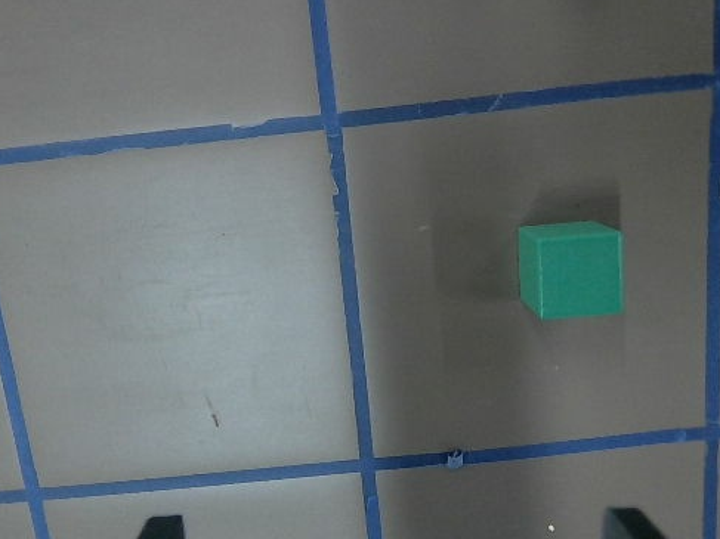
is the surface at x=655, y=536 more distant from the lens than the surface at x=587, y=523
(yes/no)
no

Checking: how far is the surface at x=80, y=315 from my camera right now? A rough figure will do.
46 centimeters

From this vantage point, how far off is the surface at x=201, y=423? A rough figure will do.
47 centimeters

